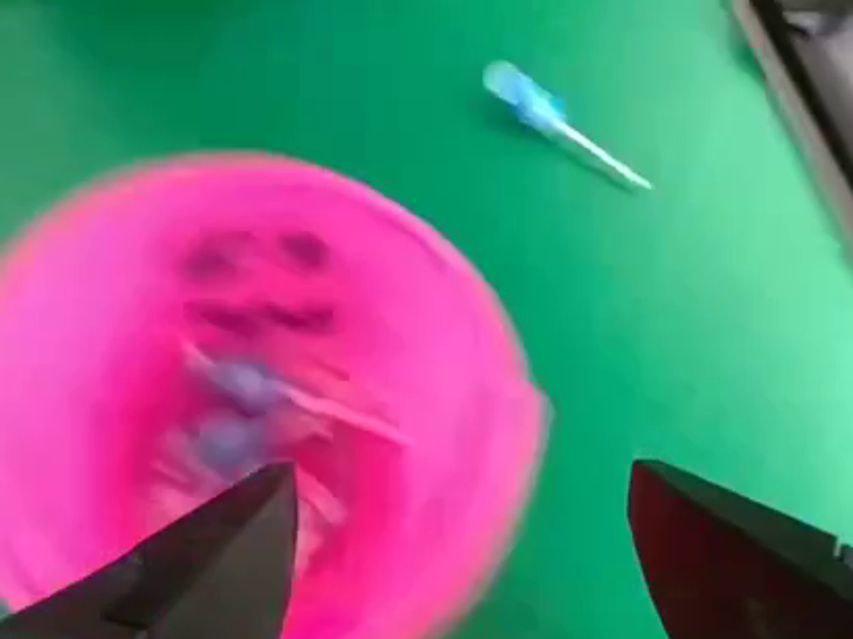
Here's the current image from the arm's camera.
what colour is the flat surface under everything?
Green

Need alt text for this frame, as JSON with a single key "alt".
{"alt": "Blurry wrist-camera view of a pink bucket with small items inside, and a thin blue-and-white item beside it on a green surface"}

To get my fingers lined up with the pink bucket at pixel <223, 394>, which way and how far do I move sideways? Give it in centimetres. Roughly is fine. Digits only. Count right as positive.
-8

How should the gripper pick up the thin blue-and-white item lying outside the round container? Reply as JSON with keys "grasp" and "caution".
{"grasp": "close gently across the wider blue part", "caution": "avoid bending the thin white end"}

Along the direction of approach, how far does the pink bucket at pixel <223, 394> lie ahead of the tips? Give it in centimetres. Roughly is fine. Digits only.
15

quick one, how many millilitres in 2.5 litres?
There are 2500 millilitres in 2.5 litres.

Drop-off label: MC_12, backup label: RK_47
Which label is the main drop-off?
The main drop-off label is MC_12.

